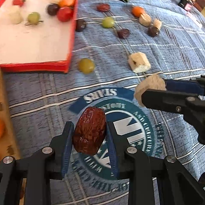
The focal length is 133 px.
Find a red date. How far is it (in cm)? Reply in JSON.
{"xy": [89, 129], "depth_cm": 10.6}
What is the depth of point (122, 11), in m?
0.283
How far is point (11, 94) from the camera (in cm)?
17.9
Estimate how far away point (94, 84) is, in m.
0.200
